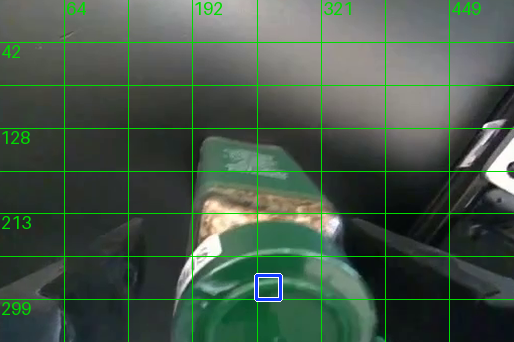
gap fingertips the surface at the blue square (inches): 1.5
